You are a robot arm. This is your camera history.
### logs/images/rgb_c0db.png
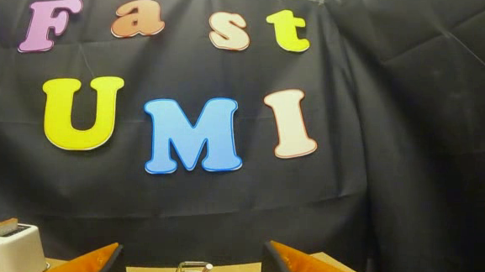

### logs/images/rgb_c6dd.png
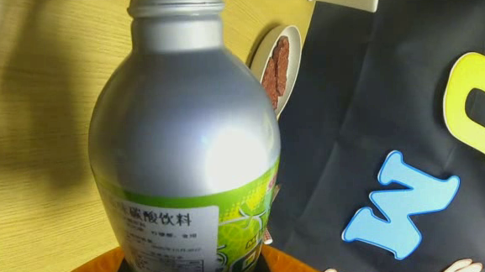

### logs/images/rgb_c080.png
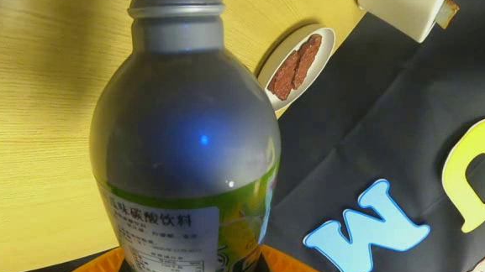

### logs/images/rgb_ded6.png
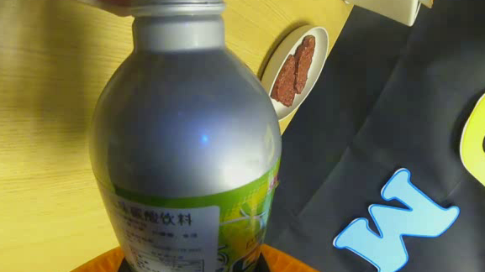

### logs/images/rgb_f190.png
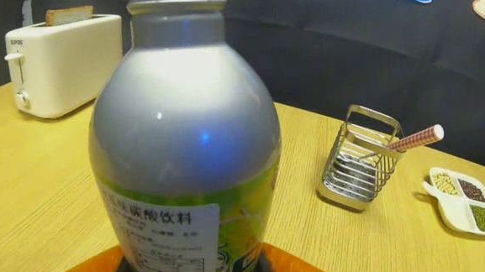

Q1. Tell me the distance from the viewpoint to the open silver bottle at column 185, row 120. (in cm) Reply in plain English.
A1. I'd say 7 centimeters.

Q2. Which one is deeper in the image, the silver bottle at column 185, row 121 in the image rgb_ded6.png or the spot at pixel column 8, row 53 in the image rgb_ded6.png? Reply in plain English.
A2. My answer is the spot at pixel column 8, row 53 in the image rgb_ded6.png.

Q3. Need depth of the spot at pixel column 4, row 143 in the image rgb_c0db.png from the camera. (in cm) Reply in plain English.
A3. I'd estimate 75 centimeters.

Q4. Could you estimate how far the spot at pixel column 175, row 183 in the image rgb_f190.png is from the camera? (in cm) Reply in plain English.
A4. Roughly 7 centimeters from the viewpoint.

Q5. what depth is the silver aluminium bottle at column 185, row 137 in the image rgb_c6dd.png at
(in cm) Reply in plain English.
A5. Roughly 7 centimeters from the viewpoint.

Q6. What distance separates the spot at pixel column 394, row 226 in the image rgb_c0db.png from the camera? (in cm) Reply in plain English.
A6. I'd say 68 centimeters.

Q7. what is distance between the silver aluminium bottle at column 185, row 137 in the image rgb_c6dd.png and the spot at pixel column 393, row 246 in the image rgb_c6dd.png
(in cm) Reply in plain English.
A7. I get 86 centimeters.

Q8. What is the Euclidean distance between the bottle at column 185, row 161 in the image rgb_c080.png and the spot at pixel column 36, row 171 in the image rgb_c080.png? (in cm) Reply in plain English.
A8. Roughly 32 centimeters in a straight line.

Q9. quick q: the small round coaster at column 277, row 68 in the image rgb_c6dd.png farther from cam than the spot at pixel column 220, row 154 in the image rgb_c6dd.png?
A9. Yep.

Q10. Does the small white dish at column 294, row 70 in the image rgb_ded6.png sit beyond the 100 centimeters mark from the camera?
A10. Nope.

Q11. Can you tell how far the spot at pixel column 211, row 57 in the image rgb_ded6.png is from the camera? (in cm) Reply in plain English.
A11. I'd say 7 centimeters.

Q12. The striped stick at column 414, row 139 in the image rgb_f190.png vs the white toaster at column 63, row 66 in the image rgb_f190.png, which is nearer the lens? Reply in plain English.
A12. I'd say the striped stick.

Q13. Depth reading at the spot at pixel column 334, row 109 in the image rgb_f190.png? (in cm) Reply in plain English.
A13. Its depth is about 58 centimeters.

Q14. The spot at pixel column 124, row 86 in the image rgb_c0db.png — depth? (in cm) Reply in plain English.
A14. 90 centimeters.

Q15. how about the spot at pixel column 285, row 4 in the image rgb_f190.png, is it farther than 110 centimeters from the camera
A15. Nope.

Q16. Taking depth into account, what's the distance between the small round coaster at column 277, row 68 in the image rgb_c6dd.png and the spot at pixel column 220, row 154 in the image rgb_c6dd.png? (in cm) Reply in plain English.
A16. Estimated: 45 centimeters.

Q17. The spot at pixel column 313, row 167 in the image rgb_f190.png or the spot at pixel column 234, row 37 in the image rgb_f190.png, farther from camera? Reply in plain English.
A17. I'd go with the spot at pixel column 234, row 37 in the image rgb_f190.png.

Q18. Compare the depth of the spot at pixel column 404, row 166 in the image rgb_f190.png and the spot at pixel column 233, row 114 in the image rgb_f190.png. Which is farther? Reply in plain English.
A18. The spot at pixel column 404, row 166 in the image rgb_f190.png, I'd say.

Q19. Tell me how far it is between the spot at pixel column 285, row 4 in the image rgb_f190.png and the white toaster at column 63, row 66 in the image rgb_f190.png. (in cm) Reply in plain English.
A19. Close to 45 centimeters.

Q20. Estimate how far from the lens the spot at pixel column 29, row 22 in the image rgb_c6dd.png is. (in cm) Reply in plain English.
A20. The spot at pixel column 29, row 22 in the image rgb_c6dd.png sits about 14 centimeters away.

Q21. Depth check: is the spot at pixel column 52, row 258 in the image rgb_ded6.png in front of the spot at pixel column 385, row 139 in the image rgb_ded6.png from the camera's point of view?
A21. Yep.

